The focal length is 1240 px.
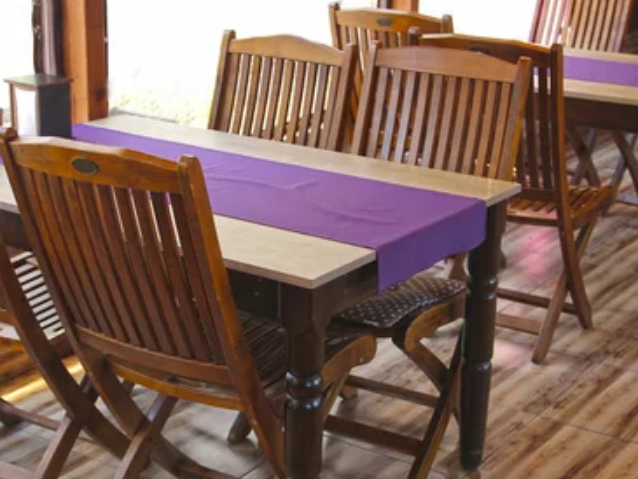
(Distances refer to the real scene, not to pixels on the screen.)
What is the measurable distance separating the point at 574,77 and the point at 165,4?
1.56 m

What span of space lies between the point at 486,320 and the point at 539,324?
3.69ft

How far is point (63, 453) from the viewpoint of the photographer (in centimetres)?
313

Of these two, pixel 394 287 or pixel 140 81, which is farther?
pixel 140 81

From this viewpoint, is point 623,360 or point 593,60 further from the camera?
point 593,60

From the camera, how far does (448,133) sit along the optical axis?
3.53 meters

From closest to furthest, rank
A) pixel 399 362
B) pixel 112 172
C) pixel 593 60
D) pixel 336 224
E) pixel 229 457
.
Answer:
pixel 112 172
pixel 336 224
pixel 229 457
pixel 399 362
pixel 593 60

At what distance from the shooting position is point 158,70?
4.61m

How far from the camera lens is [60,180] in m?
2.52

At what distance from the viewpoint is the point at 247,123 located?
13.0 ft

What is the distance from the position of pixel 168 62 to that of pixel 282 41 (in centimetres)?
90

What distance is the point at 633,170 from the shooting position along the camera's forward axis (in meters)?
5.63

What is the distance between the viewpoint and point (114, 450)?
3.15 meters

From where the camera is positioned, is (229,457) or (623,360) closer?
(229,457)

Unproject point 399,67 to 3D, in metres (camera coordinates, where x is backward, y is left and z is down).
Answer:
(-3.62, -0.23, -0.50)

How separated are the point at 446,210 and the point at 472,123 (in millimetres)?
613

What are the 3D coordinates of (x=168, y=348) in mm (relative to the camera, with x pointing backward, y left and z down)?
(-2634, 320, 232)

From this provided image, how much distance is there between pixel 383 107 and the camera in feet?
12.0

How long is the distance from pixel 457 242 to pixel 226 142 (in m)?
0.97

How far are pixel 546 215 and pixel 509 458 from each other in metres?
0.98

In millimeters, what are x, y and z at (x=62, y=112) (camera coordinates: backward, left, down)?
(-3405, 705, -348)

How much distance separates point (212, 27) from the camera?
4880 mm

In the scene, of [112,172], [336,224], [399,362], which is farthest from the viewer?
[399,362]
